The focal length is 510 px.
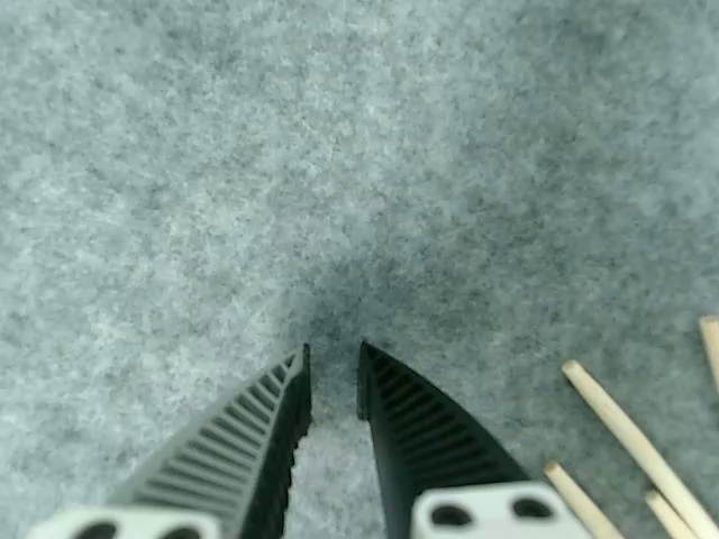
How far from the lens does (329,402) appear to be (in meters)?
0.121

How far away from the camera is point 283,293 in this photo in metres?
0.115

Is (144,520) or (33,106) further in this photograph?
(33,106)

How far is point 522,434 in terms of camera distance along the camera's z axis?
0.124m

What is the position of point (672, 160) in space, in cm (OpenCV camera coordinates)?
(7.3, -2.3, 11.5)

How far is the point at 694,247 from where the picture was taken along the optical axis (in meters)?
0.119

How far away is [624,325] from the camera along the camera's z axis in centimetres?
12.1

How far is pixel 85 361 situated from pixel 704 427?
0.150 metres

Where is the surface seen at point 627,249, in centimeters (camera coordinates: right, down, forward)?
(6.5, -0.3, 11.8)

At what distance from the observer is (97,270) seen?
0.366 ft

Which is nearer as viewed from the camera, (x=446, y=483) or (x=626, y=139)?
(x=446, y=483)

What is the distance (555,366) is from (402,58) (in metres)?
0.079

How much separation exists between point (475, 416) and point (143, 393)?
0.078 metres

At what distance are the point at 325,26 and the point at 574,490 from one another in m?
0.119

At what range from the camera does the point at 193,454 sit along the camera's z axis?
0.284 feet

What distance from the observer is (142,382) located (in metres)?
0.117

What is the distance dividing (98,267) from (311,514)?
0.077 m

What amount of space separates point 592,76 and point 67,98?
11.0 cm

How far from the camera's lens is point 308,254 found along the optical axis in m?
0.114

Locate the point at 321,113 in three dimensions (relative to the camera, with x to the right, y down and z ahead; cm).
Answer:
(-0.5, -3.2, 10.8)
